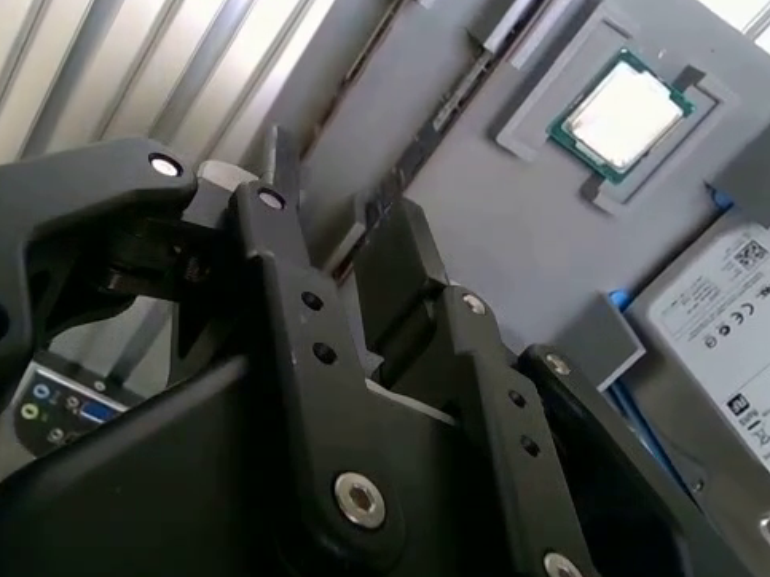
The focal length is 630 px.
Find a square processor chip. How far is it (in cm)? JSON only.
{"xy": [620, 118], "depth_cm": 22.2}
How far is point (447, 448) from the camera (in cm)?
8.4
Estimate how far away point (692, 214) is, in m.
0.25
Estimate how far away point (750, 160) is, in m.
0.23
